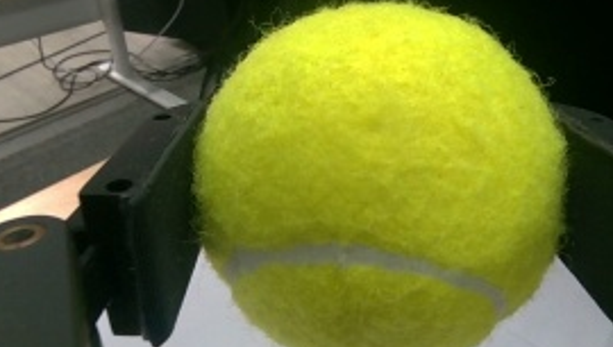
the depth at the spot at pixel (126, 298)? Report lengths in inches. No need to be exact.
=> 3
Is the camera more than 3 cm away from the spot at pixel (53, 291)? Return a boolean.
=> True
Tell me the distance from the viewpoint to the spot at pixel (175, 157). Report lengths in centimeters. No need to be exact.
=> 9
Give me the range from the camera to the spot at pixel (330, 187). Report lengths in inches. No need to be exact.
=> 3
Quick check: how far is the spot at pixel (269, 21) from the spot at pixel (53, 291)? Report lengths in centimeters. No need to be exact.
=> 172
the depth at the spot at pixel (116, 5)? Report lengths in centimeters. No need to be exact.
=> 187
